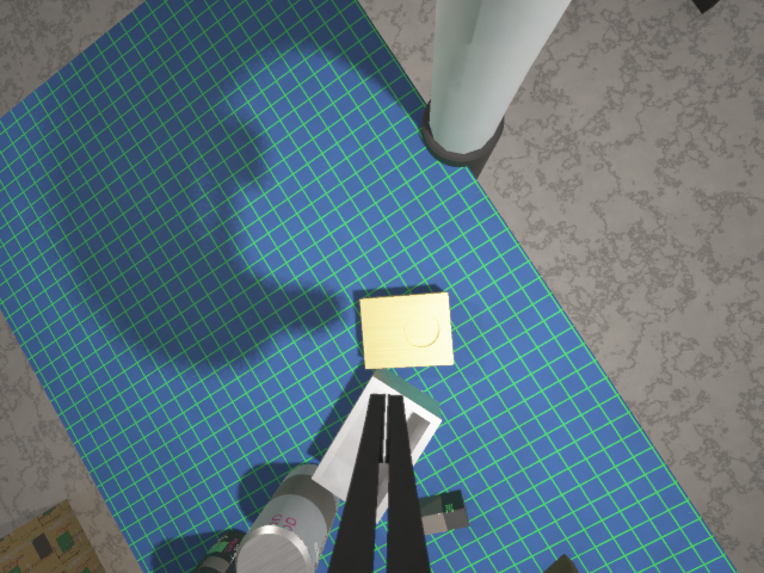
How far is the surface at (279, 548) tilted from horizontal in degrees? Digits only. 0
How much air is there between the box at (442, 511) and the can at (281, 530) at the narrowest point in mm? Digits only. 94
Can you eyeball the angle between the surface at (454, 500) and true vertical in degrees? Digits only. 0
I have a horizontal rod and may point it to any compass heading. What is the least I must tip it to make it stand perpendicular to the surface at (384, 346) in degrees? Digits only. 90
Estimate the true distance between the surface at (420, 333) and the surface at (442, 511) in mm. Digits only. 196
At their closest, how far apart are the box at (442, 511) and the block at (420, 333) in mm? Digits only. 156
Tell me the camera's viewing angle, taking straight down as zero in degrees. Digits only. 7
